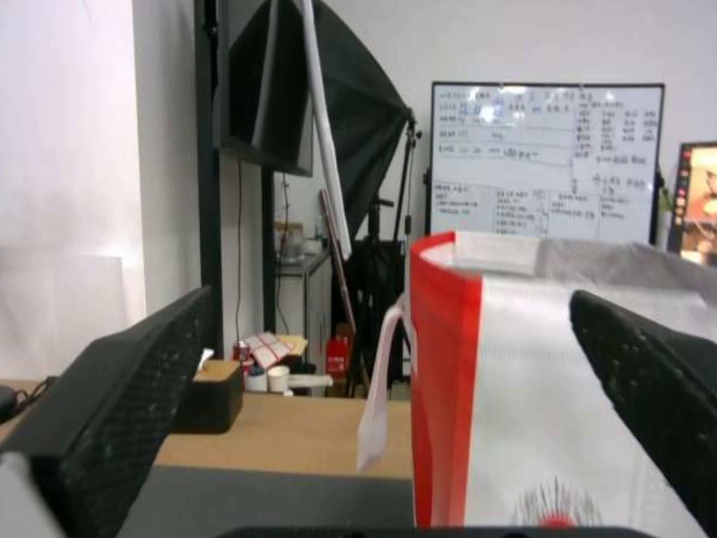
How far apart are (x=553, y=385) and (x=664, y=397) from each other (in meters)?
0.10

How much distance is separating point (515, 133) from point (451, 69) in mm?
507

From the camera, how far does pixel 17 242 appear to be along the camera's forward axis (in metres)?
0.81

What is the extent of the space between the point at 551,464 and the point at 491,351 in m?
0.05

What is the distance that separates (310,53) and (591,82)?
1.88m

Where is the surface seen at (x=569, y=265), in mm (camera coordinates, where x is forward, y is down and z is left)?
(428, -3, -242)

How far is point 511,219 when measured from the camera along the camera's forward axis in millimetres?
2310

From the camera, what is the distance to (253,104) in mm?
971

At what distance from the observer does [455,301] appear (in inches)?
7.29

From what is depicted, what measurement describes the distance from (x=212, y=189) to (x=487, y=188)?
182.8 centimetres

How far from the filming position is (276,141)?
1.13 meters

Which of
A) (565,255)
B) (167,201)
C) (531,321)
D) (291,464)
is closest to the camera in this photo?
(531,321)

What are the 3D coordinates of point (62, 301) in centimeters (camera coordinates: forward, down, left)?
(79.9, 5.3, 63.5)

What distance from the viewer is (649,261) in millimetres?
385

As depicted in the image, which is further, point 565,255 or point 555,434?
point 565,255

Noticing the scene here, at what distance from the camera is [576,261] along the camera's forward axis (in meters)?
0.43

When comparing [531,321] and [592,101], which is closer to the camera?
[531,321]

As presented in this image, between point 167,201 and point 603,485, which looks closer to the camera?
point 603,485

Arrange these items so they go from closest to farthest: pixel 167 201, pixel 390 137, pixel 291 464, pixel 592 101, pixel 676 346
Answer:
pixel 676 346 < pixel 291 464 < pixel 167 201 < pixel 390 137 < pixel 592 101

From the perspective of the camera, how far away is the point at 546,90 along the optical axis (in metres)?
2.19

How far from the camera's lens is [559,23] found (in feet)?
7.31

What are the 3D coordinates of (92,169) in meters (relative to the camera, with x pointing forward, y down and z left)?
(0.789, -0.158, 0.564)
